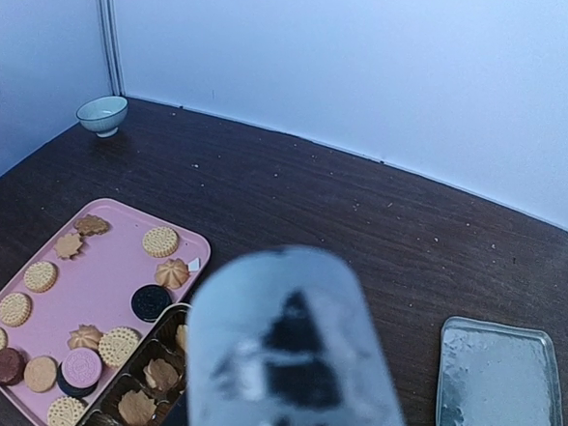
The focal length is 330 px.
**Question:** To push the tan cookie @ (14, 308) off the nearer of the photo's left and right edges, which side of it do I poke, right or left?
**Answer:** right

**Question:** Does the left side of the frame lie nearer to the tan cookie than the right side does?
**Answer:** yes

